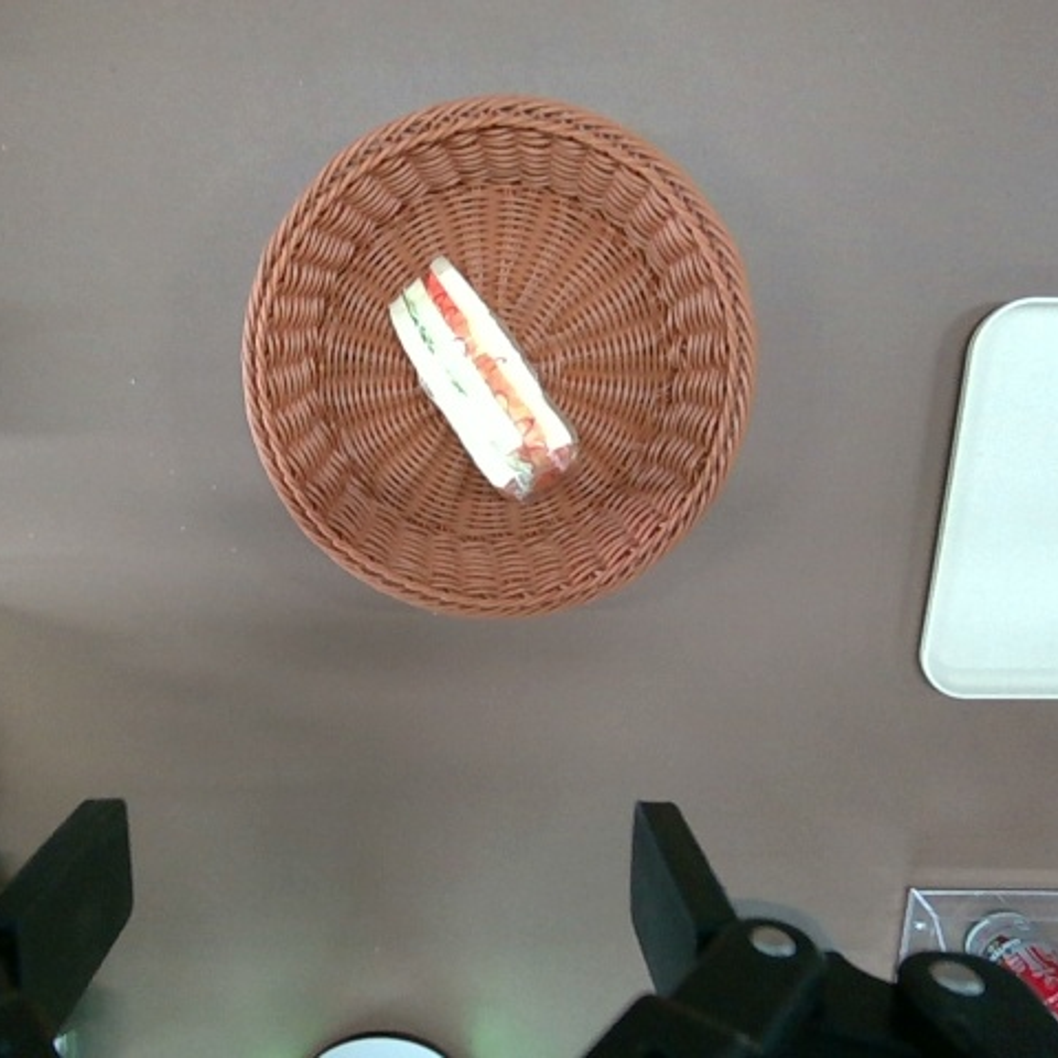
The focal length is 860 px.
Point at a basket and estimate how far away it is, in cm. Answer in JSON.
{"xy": [336, 441], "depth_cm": 54.7}
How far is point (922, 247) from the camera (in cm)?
52.4
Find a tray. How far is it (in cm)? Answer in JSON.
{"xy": [1052, 497], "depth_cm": 55.9}
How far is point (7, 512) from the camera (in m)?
0.58
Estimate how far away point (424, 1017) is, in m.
0.68
